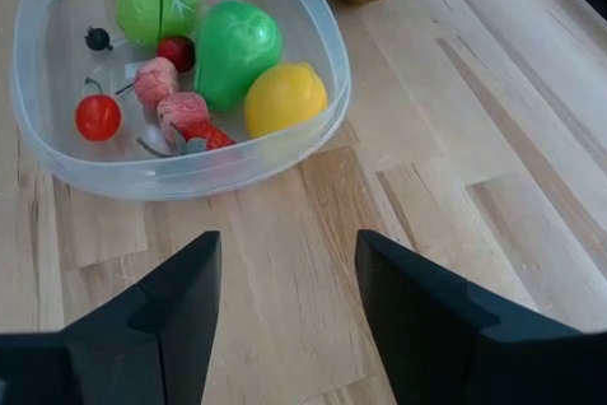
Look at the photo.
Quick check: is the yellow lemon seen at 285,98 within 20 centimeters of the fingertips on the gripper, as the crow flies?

Yes

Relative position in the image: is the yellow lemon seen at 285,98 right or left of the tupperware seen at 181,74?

Right

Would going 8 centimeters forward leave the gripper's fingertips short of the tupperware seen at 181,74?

Yes

